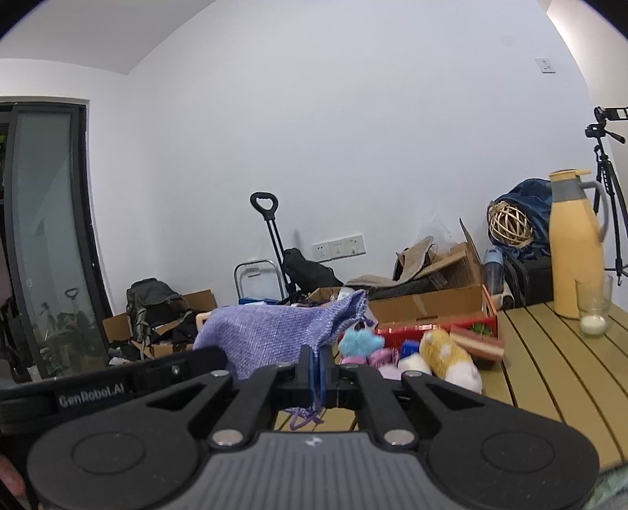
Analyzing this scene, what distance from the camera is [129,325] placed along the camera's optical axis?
5.334 feet

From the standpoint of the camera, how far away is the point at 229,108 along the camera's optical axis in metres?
1.440

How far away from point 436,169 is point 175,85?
1828mm

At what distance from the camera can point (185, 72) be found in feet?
4.925

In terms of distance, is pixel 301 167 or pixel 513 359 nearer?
pixel 513 359

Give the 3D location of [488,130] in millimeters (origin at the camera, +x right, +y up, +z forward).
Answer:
(752, 668, 979)

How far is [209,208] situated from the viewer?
5.356 ft

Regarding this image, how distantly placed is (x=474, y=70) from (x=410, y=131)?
0.476m

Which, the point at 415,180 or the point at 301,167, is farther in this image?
the point at 301,167

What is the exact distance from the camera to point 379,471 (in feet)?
0.148

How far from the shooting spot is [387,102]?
1128mm

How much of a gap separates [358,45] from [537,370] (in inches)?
60.26

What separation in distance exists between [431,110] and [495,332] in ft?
3.493

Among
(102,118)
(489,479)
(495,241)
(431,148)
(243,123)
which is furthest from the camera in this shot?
(102,118)

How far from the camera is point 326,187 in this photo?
1341mm

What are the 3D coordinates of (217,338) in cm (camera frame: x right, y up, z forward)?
(-6.3, -3.6, 18.1)

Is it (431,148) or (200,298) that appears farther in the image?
(200,298)

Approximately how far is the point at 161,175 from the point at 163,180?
0.043 m

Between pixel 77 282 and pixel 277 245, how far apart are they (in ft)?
4.901

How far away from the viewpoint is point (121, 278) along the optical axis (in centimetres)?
172.4

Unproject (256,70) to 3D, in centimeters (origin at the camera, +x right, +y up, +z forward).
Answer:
(-33.9, 122.8, 132.5)

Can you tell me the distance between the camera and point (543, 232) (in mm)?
805

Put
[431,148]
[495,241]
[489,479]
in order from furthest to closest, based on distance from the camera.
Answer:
1. [431,148]
2. [495,241]
3. [489,479]
